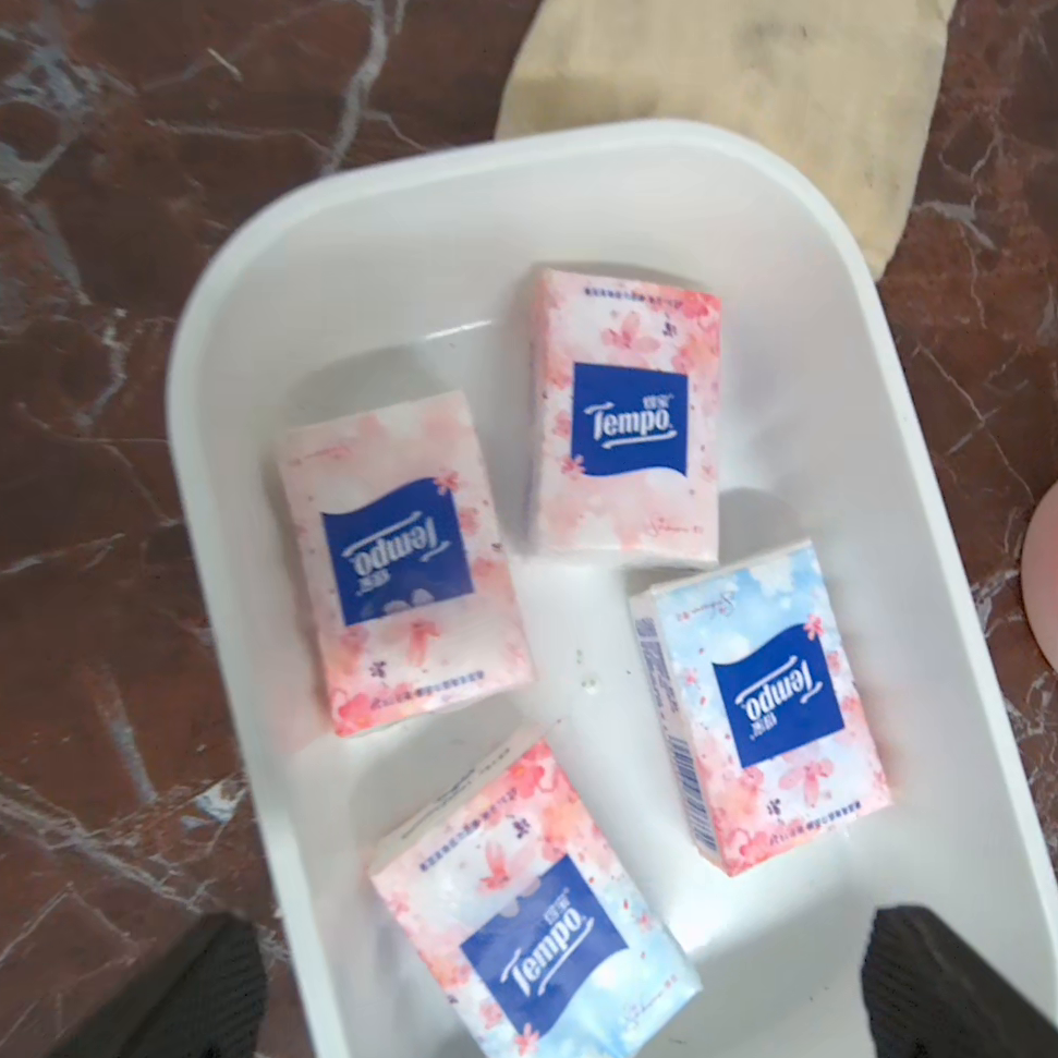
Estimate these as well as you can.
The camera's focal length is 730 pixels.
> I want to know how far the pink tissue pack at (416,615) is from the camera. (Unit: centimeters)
18.3 centimeters
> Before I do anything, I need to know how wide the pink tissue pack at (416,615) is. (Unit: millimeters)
50 millimeters
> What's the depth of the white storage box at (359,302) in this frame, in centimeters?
19.2 centimeters
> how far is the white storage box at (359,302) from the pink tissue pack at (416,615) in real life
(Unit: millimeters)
78 millimeters
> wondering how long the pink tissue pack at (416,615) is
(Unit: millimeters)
72 millimeters
